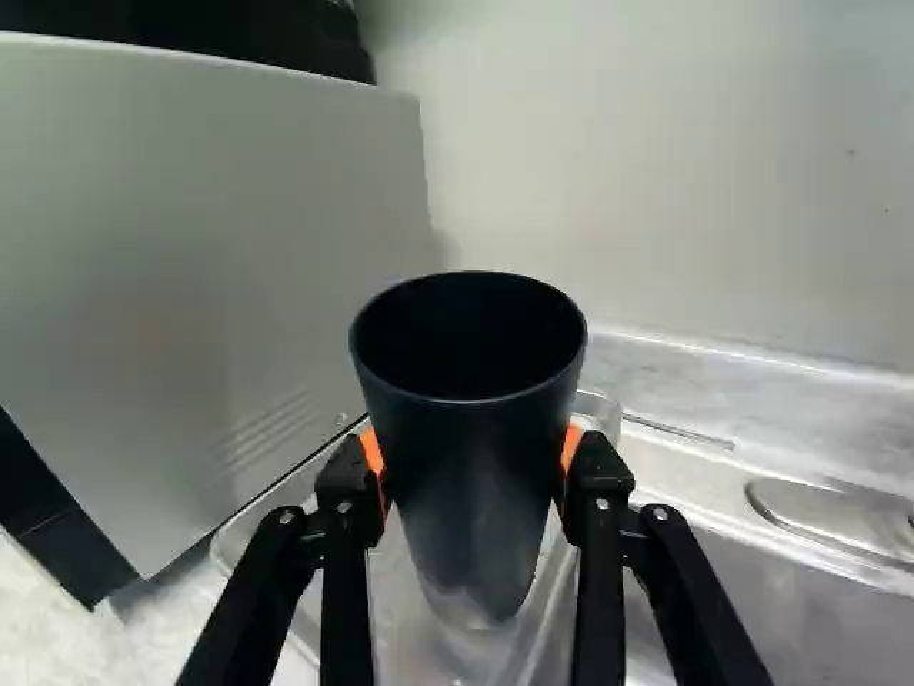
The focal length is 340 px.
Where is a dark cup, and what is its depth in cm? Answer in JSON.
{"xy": [467, 358], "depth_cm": 16.7}
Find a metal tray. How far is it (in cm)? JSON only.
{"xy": [417, 649], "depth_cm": 19.9}
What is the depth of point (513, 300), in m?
0.147
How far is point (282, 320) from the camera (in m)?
0.257
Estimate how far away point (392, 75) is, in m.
0.400
